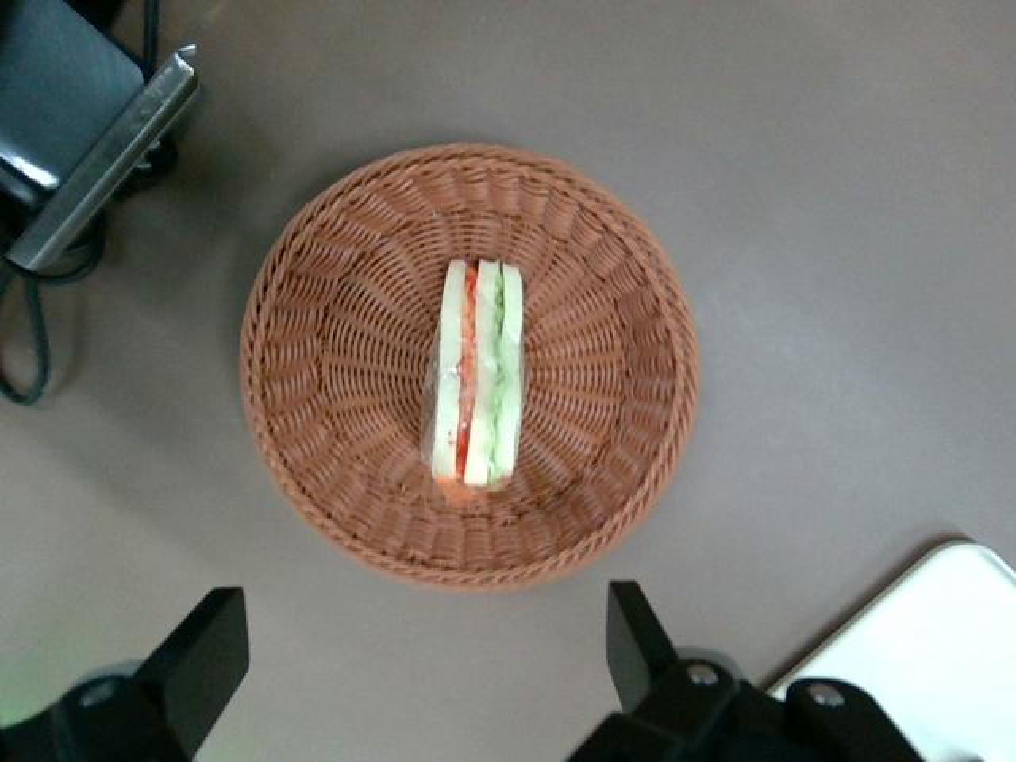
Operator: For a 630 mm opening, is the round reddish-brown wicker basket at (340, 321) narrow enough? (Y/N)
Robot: Y
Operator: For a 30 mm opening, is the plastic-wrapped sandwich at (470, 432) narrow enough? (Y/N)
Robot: N
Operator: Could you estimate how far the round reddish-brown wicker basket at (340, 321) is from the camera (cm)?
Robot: ~42.8 cm
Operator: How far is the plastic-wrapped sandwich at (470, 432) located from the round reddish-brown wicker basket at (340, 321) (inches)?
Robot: ~5.9 in
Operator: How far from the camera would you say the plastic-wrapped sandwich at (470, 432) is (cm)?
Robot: ~33.9 cm
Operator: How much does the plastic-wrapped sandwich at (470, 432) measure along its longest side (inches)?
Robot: ~5.8 in
